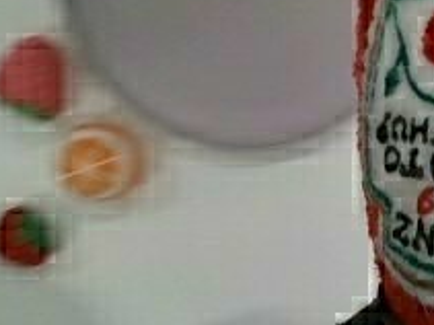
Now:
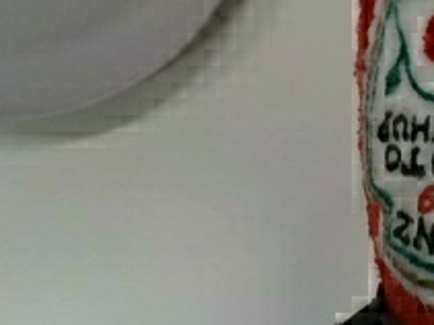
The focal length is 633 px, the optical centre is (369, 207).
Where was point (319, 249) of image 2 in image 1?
[240, 186]
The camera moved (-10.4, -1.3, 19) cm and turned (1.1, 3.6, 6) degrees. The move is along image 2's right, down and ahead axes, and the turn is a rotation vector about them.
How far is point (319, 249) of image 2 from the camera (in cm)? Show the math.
Match in image 1: (240, 186)
Lens distortion: small
Corrected for the turn = (240, 186) rotated by (-1.1, -3.6, -6) degrees = (197, 214)
Disparity in x = 197 - 319 = -122 px
Pixels from centre = 197 - 369 = -172 px
Depth = (focal length * move right - pixels from centre * move ahead) / disparity = (633 * (-10.4) - (-172) * 19) / (-122) = (-6583.2 - (-3268)) / (-122) = -3315.2 / (-122) = 27.2 cm
